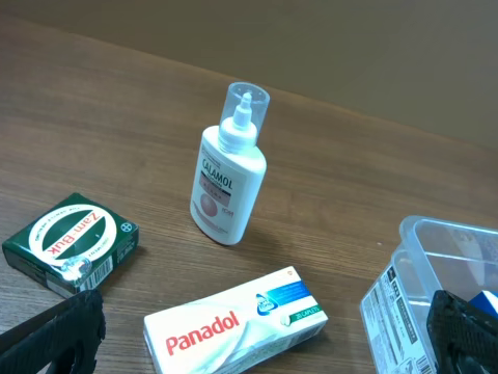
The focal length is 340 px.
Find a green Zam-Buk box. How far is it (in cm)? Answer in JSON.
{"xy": [72, 241], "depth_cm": 23.6}
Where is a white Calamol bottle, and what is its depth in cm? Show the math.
Pixel: (226, 170)
Edge pixels: (198, 157), (266, 169)
Size in pixels = √((266 - 198)² + (169 - 157)²) = 69 px
True size ≈ 5.6 cm
Distance from the camera = focal length × true size / size in pixels = 340 × 5.6 / 69 = 27.6 cm
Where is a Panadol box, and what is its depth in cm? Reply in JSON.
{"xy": [234, 324], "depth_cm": 21.9}
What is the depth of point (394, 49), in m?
0.560
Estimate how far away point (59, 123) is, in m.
0.369
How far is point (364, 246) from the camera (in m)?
0.358
